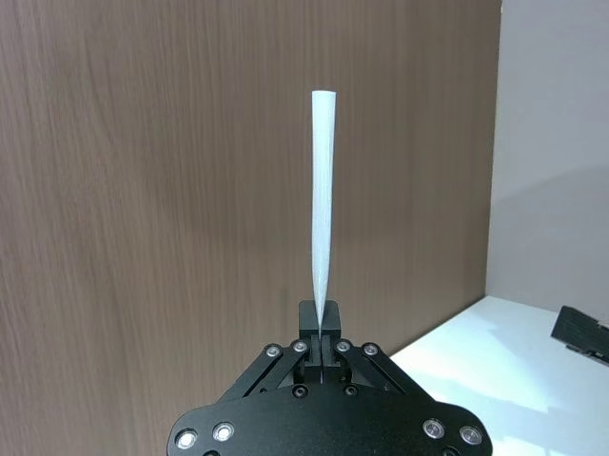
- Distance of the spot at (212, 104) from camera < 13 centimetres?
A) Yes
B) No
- B
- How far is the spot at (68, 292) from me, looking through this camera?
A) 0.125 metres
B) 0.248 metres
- B
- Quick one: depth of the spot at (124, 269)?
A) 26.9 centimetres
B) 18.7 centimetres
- A
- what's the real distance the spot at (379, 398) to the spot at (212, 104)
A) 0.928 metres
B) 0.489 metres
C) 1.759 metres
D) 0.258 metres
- D
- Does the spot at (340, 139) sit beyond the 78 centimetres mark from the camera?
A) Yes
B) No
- B
